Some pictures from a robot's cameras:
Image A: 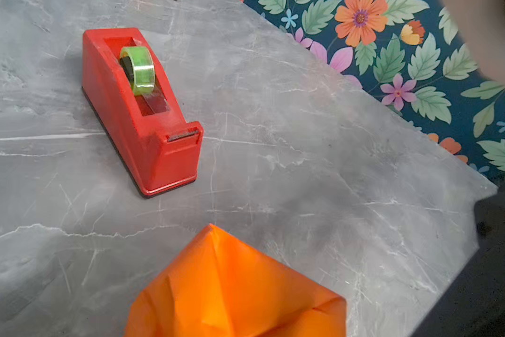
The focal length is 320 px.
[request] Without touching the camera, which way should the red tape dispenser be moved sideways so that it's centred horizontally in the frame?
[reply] Right
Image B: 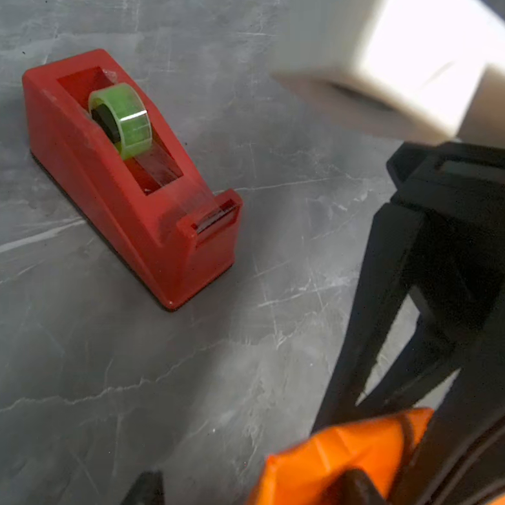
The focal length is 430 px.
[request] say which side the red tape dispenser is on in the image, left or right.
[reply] Left
